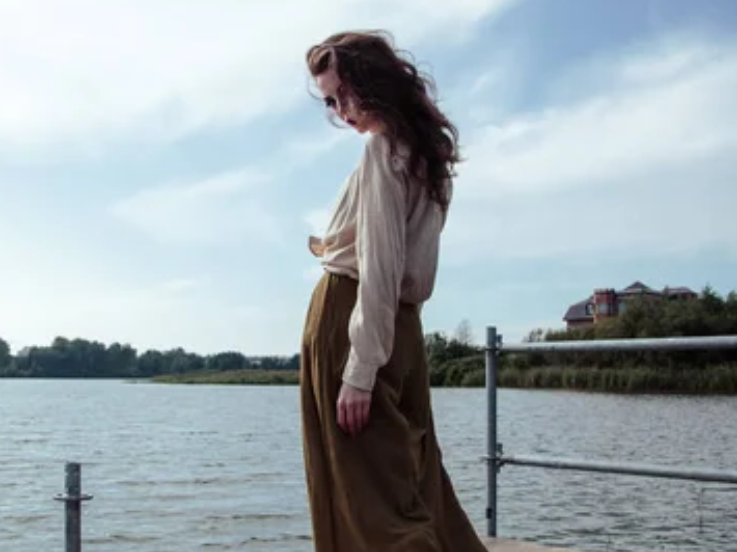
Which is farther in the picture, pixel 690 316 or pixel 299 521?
pixel 690 316

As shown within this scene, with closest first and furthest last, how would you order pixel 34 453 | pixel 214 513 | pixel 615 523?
1. pixel 615 523
2. pixel 214 513
3. pixel 34 453

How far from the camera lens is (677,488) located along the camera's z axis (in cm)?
1240

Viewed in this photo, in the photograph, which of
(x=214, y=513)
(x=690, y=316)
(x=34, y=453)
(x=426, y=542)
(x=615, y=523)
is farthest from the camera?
(x=690, y=316)

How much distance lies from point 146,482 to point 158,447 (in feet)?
26.6

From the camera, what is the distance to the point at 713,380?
3677 cm

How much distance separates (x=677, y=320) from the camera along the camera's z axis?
58.1 meters

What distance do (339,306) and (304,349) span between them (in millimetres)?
164

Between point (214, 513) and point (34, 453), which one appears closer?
point (214, 513)

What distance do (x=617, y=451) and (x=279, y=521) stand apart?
815 centimetres

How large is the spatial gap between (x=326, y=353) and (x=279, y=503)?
33.6 ft

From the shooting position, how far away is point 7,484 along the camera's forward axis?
48.1 feet

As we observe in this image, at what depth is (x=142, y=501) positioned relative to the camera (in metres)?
12.5

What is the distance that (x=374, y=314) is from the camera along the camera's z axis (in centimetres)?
236

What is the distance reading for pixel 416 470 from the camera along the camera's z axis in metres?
2.48

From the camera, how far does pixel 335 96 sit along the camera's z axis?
258cm

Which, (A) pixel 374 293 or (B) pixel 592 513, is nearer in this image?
(A) pixel 374 293

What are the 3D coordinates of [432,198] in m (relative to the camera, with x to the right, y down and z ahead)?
(0.18, -0.22, 2.55)

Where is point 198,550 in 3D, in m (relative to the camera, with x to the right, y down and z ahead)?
(-1.67, 2.70, 8.57)

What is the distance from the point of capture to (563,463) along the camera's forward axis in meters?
4.01

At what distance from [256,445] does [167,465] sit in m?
5.93

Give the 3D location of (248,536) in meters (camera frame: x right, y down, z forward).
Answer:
(-1.29, 2.80, 9.43)

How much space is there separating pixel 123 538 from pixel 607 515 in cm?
525
